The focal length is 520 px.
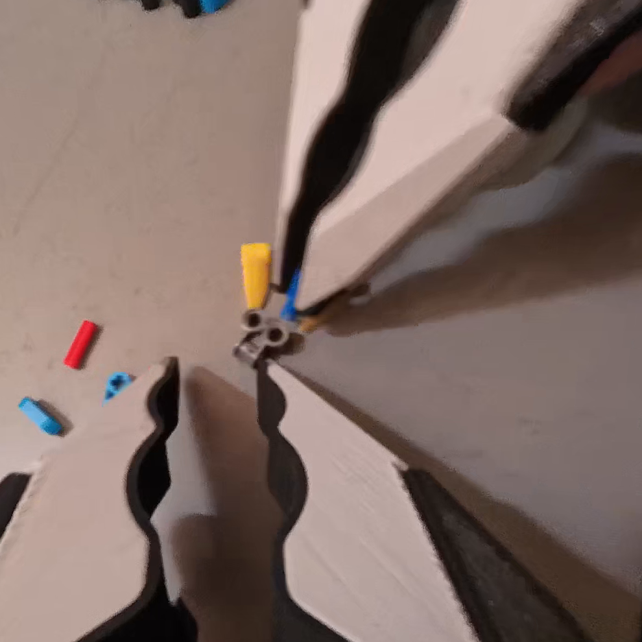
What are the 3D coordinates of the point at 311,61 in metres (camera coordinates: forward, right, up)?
(0.137, -0.004, 0.059)

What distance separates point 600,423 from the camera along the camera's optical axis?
15.3 cm

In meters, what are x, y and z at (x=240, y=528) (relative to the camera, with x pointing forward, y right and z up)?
(0.138, -0.023, -0.059)

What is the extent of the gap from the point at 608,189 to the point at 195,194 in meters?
0.126

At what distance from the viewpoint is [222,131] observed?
0.192 m

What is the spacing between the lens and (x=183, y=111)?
7.72 inches

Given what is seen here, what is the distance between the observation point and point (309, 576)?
7.0cm

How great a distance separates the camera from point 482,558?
0.256 ft

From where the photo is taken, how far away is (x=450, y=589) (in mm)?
72

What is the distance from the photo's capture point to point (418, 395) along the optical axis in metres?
0.155

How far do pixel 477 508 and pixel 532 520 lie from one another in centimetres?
1.4

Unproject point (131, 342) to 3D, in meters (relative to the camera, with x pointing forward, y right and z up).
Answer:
(0.160, -0.061, -0.007)

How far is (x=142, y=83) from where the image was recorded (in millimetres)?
201

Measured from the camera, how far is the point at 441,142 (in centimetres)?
11.3
